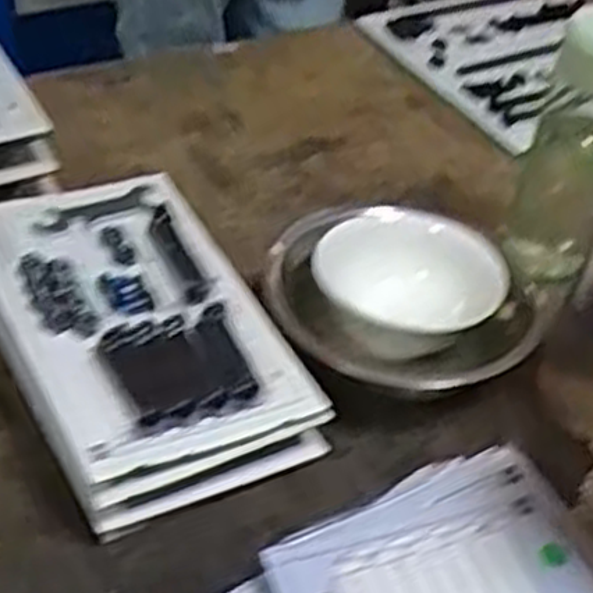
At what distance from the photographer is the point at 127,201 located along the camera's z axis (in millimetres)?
702

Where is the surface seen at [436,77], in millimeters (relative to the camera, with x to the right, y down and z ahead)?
(139, -218, 1019)

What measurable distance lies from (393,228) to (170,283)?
175 mm

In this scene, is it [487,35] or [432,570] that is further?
[487,35]

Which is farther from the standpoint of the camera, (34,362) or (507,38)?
(507,38)

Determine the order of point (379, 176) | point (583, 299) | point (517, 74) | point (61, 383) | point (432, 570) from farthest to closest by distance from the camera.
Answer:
point (517, 74), point (379, 176), point (583, 299), point (61, 383), point (432, 570)

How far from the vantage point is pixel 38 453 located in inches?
24.66

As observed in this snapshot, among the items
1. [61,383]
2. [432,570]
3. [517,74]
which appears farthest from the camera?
[517,74]

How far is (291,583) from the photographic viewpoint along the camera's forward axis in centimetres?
49.9

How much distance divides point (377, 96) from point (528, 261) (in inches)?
11.45

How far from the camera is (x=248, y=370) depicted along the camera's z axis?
60.2cm

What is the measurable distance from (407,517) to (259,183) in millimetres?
390

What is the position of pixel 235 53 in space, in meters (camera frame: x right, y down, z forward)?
(-0.061, -0.245, 1.027)

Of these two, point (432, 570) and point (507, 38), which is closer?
point (432, 570)

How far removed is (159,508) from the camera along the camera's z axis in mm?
576

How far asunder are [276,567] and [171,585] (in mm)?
84

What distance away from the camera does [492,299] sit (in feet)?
2.210

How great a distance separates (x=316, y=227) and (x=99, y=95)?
31.6cm

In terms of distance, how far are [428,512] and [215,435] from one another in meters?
0.127

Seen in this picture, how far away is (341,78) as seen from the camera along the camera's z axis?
1018mm

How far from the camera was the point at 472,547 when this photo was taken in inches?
20.39

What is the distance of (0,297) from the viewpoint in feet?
2.037

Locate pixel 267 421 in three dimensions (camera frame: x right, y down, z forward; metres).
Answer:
(-0.017, 0.072, 0.586)
